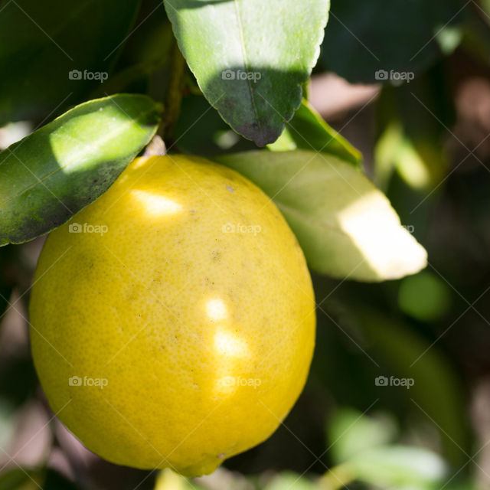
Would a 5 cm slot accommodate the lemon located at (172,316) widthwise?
Nope
